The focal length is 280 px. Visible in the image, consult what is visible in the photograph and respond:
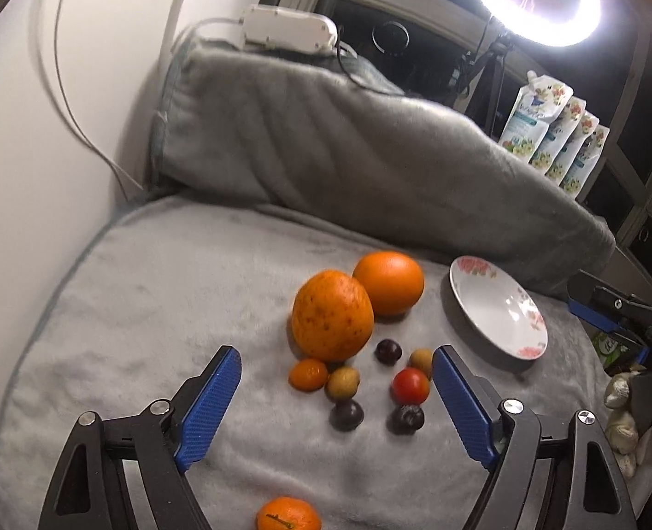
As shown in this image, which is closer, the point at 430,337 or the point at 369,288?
the point at 369,288

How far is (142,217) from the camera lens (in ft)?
0.922

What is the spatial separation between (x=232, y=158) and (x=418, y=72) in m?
0.954

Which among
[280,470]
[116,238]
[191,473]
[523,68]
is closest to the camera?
[191,473]

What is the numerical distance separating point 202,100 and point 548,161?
0.651m

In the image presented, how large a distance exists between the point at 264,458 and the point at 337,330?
104 millimetres

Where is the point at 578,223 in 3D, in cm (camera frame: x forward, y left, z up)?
(34.2, -43.6, 7.7)

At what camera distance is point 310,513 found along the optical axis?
0.114 m

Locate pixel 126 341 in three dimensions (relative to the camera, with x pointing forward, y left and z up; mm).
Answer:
(177, 158, -59)

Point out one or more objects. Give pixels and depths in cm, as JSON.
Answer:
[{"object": "plush grey blanket", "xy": [158, 326], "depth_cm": 19.9}, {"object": "plate", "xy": [497, 309], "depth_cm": 34.7}]

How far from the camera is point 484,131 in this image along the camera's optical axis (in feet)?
1.208

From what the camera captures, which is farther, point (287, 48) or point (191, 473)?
point (287, 48)

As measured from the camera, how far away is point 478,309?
33.5cm

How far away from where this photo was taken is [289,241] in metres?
0.332

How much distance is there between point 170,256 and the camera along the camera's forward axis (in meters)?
0.257

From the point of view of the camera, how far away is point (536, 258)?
394mm

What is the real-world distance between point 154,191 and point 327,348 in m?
0.286

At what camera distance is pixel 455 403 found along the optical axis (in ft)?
0.286
